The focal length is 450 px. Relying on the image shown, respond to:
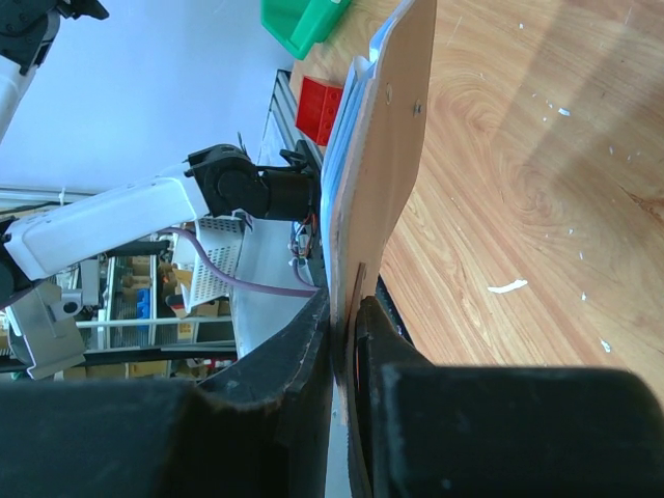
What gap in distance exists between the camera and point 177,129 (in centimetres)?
79.5

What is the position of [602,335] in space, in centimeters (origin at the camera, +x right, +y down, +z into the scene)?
(13.3, 4.3, 20.9)

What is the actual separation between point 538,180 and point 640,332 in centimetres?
9.9

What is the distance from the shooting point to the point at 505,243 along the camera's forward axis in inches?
10.70

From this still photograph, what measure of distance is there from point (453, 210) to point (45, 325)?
2.659 feet

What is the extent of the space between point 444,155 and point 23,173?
0.76 metres

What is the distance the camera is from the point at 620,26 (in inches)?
8.03

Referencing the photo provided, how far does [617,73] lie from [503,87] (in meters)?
0.08

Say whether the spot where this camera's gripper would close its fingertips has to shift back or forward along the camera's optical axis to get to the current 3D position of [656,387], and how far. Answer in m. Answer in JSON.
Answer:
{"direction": "forward", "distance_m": 0.036}

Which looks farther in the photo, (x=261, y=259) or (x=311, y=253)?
(x=261, y=259)

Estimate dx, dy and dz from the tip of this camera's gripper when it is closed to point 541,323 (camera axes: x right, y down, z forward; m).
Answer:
(0.114, 0.025, 0.095)

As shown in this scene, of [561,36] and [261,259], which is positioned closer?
[561,36]

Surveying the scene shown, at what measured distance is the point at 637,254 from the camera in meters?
0.19

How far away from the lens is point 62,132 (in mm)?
749

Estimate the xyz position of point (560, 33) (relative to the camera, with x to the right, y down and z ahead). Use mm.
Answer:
(127, -120, 236)

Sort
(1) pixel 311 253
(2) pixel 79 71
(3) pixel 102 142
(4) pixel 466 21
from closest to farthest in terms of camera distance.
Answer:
(4) pixel 466 21 → (1) pixel 311 253 → (2) pixel 79 71 → (3) pixel 102 142

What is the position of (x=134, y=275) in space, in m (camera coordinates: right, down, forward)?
(-1.745, 0.234, 4.078)

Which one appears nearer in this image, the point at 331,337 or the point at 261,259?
the point at 331,337

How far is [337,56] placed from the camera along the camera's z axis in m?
0.54

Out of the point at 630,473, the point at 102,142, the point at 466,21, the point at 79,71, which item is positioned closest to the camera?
the point at 630,473

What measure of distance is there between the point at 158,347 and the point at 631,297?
431.2 centimetres

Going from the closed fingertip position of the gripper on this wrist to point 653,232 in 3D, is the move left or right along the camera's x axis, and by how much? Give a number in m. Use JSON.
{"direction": "right", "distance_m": 0.139}

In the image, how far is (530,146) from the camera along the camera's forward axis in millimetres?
255

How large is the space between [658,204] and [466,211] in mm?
132

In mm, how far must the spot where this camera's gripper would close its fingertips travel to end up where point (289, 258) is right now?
536

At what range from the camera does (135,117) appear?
0.76m

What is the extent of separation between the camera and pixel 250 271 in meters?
0.93
